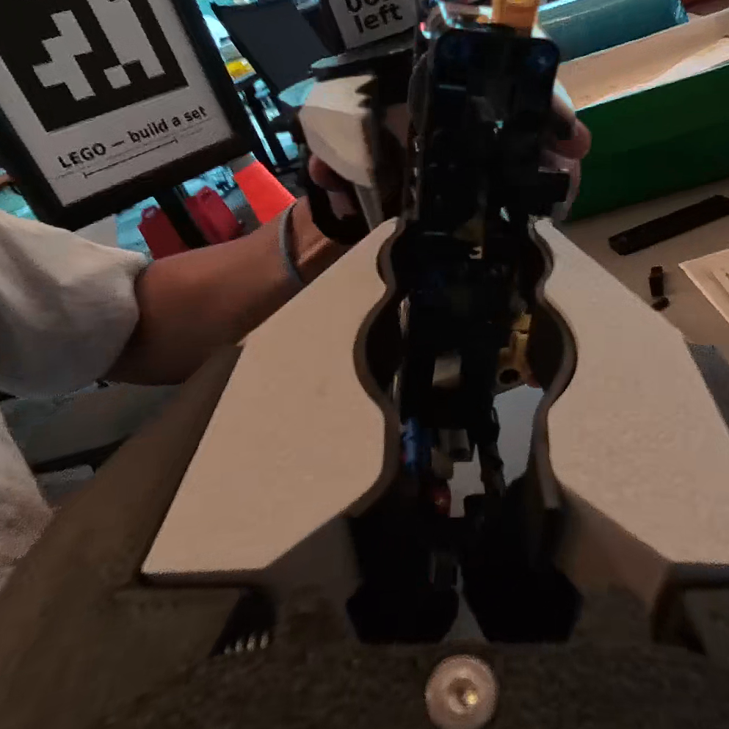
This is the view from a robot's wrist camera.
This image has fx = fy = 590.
### What's the camera depth reading for the point at (48, 192)? A rough figure will do. Use a full sentence.
The point at (48, 192) is at a depth of 62 cm.

### What's the camera depth reading for the point at (652, 73)? A rough figure will do. Use a full sentence.
The point at (652, 73) is at a depth of 57 cm.

### What's the camera depth reading for the point at (578, 499)? A rough figure will do. Use a full sentence.
The point at (578, 499) is at a depth of 7 cm.

### What's the camera depth reading for the point at (434, 255)? A rough figure will do. Use a full sentence.
The point at (434, 255) is at a depth of 13 cm.

### What's the camera depth reading for the point at (258, 535)? A rough figure will do. Use a full sentence.
The point at (258, 535) is at a depth of 7 cm.

